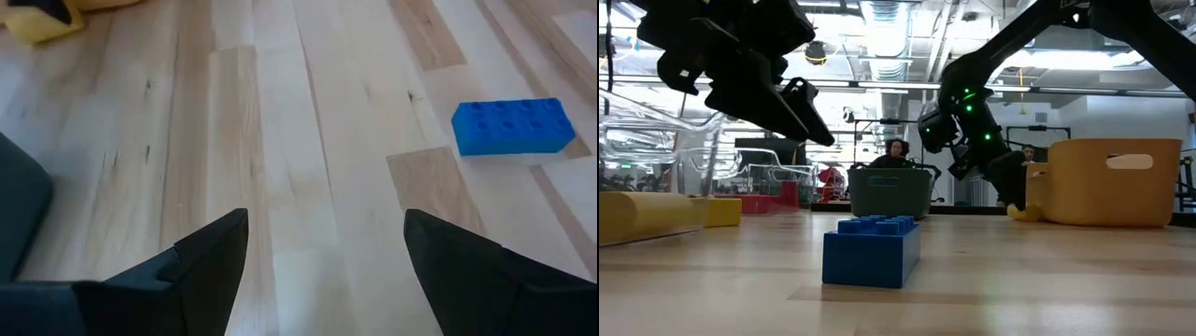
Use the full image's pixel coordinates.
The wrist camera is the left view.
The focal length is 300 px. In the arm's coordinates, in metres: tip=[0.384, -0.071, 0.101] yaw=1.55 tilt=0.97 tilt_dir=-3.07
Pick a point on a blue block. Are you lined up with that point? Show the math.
Blue block: pixel (512, 126)
Going straight down, the gripper lands at: (339, 285)
Offset right in the image ≈ 0.119 m
Offset up in the image ≈ 0.087 m
Image right, in the arm's axes = (cos(yaw), sin(yaw)) = (cos(1.55), sin(1.55)) = (0.021, 1.000)
Image up, in the arm's axes = (-sin(yaw), cos(yaw)) = (-1.000, 0.021)
Move = offset right · image right + offset up · image up = 0.119 · (0.021, 1.000) + 0.087 · (-1.000, 0.021) = (-0.085, 0.121) m
New position = tip + move = (0.384, -0.071) + (-0.085, 0.121) = (0.299, 0.050) m
Length of the move = √((-0.085)² + 0.121²) = 0.148 m
Lined up (within 0.02 m)? 0.148 ≥ 0.02, so no
